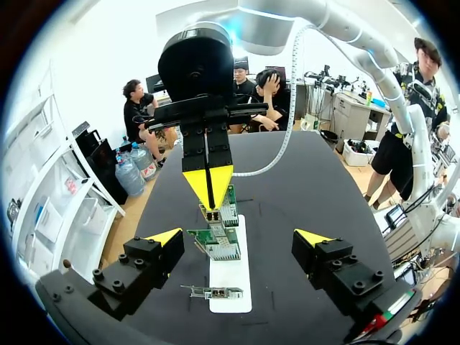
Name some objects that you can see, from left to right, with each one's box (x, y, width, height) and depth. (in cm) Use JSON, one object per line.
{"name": "clear plastic water bottle", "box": [115, 156, 30, 40], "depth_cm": 127.1}
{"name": "clear plastic water bottle", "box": [131, 142, 26, 39], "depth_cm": 143.3}
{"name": "black trash bin", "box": [320, 130, 19, 21], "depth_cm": 162.6}
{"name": "white storage bin", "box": [342, 139, 32, 28], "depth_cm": 144.5}

